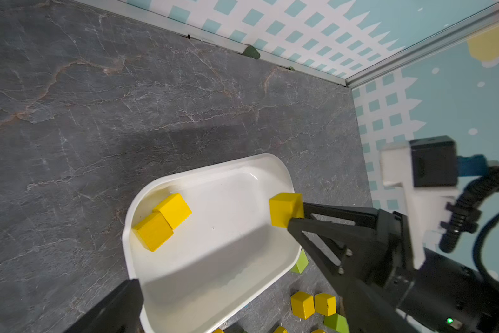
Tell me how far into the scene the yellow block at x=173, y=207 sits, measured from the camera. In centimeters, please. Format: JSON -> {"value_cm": 25.3}
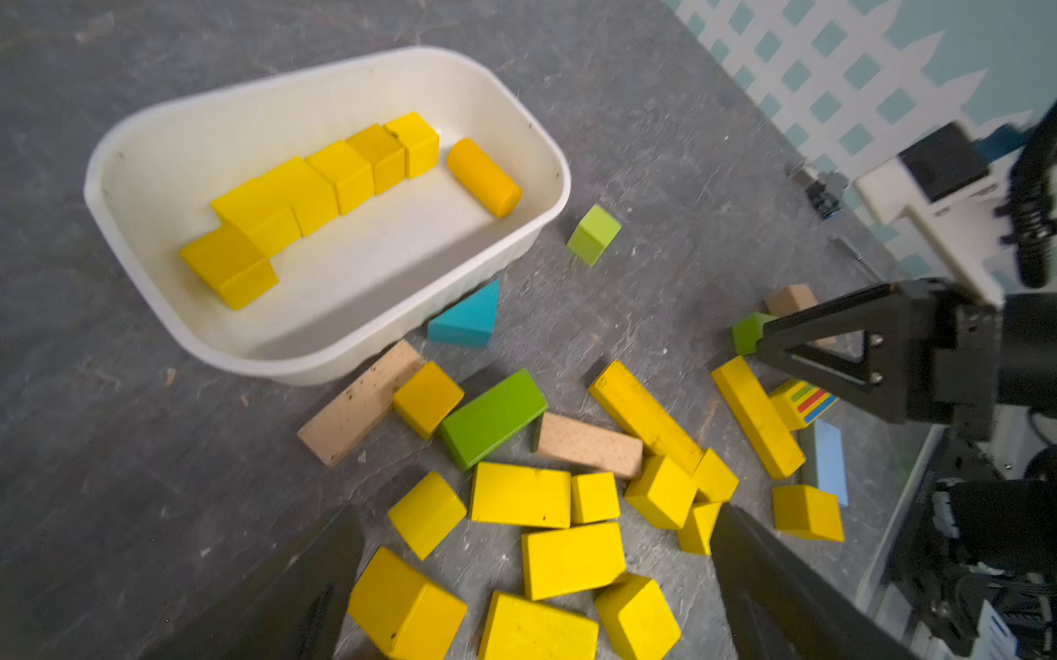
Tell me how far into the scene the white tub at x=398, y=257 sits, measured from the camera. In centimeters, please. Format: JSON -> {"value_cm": 26.9}
